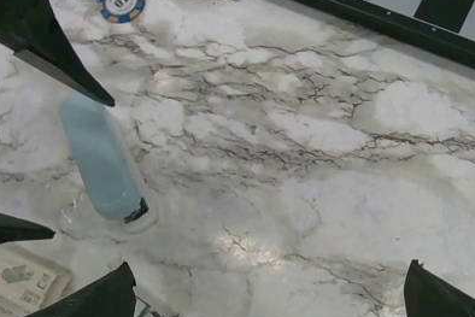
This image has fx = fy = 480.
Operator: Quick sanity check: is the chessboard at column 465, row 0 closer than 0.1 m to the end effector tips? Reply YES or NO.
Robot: NO
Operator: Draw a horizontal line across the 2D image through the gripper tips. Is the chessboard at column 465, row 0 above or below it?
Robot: above
